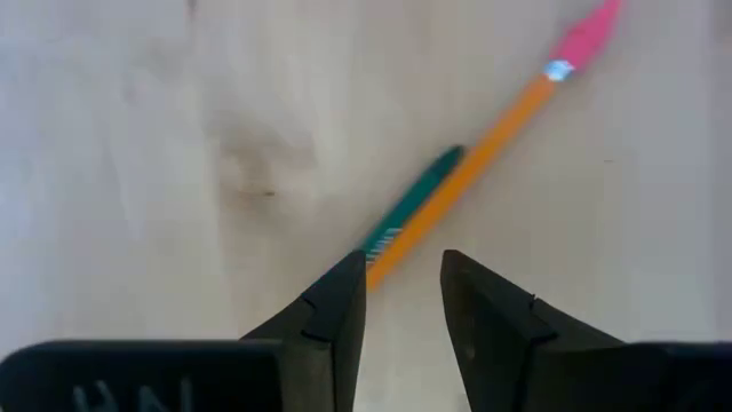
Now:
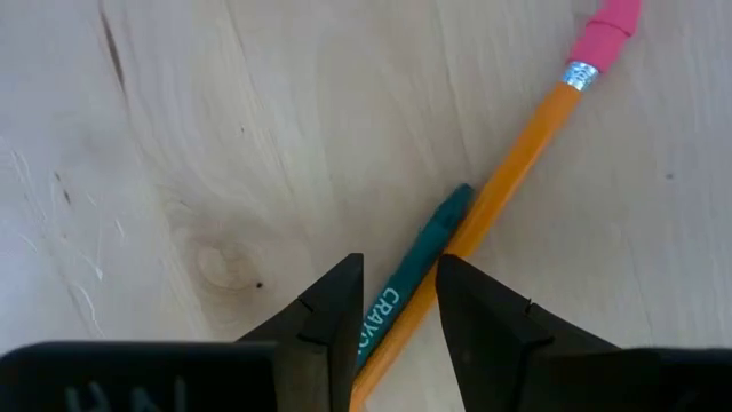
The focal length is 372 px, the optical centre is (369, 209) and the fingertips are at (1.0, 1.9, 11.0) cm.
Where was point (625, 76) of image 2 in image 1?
[598, 75]
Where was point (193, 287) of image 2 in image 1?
[215, 191]
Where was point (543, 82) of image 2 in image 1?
[530, 72]
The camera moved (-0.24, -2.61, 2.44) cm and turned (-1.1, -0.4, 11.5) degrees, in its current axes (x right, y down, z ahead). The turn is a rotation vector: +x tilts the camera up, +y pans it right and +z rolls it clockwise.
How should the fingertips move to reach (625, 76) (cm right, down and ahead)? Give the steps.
In image 1: (598, 75)
Lens distortion: small
Corrected for the turn = (598, 75) rotated by (1.1, 0.4, -11.5) degrees = (571, 22)
Shift in x = 571 - 625 = -54 px
Pixels from centre = 571 - 369 = 202 px
Depth = (focal length × move right - pixels from centre × move ahead) / shift = (372 × (-0.24) - 202 × 2.44) / (-54) = (-89.28 - 492.88) / (-54) = -582.16 / (-54) = 10.8 cm
Right of the camera = (x - centre x) × depth / focal length = (625 - 369) × 10.8 / 372 = 7.4 cm
Down from the camera = (y - centre y) × depth / focal length = (76 - 209) × 10.8 / 372 = -3.9 cm
Offset = (right, down, depth) - fingertips = (7.4, -3.9, 10.8) - (1.0, 1.9, 11.0) = (6.4, -5.8, -0.2) cm
Between the fingers? no
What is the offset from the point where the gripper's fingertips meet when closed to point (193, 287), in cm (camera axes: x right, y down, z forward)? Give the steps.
In image 1: (215, 191)
Lens distortion: small
Corrected for the turn = (215, 191) rotated by (1.1, 0.4, -11.5) degrees = (217, 215)
Shift in y = 215 - 287 = -72 px
Pixels from centre = 215 - 209 = 6 px
Depth = (focal length × move down - pixels from centre × move ahead) / shift = (372 × (-2.61) - 6 × 2.44) / (-72) = (-970.92 - 14.64) / (-72) = -985.56 / (-72) = 13.7 cm
Right of the camera = (x - centre x) × depth / focal length = (193 - 369) × 13.7 / 372 = -6.5 cm
Down from the camera = (y - centre y) × depth / focal length = (287 - 209) × 13.7 / 372 = 2.9 cm
Offset = (right, down, depth) - fingertips = (-6.5, 2.9, 13.7) - (1.0, 1.9, 11.0) = (-7.5, 1.0, 2.7) cm
Between the fingers? no
